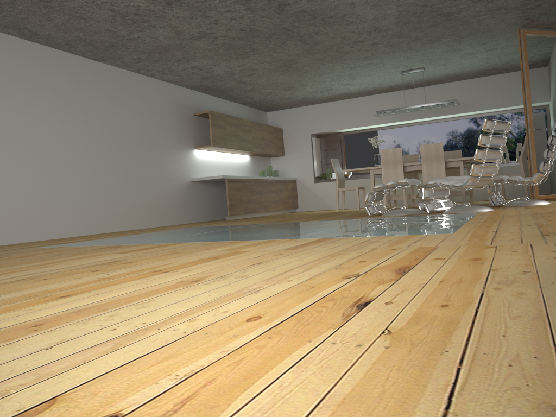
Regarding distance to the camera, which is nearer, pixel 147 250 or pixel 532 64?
pixel 147 250

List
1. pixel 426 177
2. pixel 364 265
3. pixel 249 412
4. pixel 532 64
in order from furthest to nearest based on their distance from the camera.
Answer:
pixel 426 177, pixel 532 64, pixel 364 265, pixel 249 412

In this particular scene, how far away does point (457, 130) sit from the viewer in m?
10.2

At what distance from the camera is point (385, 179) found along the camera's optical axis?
8.09 meters

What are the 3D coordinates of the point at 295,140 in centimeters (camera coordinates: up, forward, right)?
(127, 1134, 42)

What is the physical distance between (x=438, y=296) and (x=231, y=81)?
7726 millimetres

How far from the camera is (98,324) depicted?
1.15m

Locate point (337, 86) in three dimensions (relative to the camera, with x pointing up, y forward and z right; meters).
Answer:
(2.12, 9.49, 1.17)

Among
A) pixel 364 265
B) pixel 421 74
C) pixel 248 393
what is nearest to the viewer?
pixel 248 393

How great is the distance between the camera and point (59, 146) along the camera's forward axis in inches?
244

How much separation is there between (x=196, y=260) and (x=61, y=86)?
490cm

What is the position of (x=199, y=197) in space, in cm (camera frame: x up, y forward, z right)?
(-6, 887, -145)

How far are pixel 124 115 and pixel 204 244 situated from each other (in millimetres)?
4543

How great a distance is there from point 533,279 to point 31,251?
389 centimetres

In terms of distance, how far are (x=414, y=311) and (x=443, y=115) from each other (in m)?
9.55

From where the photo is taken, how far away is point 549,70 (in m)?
6.84

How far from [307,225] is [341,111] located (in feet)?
20.7

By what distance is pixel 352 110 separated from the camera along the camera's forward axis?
10.7 m

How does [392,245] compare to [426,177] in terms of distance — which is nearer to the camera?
[392,245]

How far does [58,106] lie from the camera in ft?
20.4

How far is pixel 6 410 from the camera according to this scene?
67 cm

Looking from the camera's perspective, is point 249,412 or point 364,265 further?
point 364,265

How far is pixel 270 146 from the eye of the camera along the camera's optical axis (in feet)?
35.5
